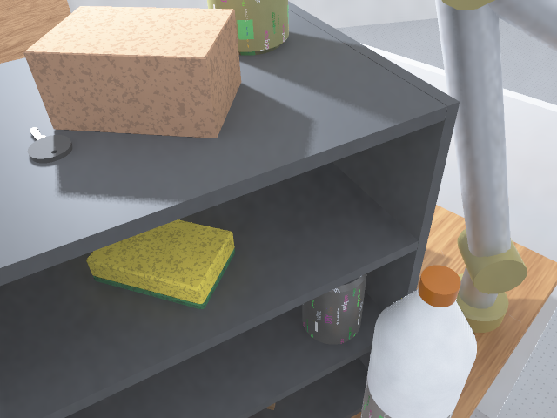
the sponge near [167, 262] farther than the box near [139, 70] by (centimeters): 9.4
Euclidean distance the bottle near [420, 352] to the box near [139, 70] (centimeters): 30.1
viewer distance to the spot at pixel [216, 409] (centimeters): 48.4
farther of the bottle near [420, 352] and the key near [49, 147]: bottle
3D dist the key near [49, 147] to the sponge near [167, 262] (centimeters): 12.9
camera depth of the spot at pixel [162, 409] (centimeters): 48.6
